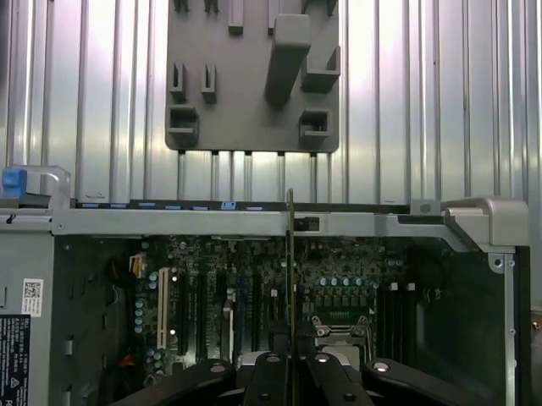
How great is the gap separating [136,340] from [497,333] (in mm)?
341

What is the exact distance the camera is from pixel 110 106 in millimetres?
397

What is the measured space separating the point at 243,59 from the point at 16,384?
0.373 meters

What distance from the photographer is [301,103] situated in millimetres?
406

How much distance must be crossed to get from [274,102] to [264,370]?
345mm

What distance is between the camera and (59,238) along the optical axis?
233 mm

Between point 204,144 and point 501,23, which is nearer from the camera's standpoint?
point 204,144

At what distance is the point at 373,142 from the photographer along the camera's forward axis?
416 millimetres

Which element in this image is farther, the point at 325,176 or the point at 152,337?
the point at 325,176

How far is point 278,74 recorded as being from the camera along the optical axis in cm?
33.0

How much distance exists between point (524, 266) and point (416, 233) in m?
0.080

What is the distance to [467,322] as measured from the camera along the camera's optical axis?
297mm

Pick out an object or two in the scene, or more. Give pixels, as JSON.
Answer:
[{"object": "ram", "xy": [290, 271]}]

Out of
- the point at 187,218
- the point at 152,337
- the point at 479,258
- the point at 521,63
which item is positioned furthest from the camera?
the point at 521,63

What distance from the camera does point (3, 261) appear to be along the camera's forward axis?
224mm

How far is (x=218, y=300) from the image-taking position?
0.374 metres

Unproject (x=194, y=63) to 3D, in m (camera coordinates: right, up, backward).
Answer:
(-0.091, 0.172, -0.398)

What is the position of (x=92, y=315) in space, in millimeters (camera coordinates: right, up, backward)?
(-155, -94, -289)
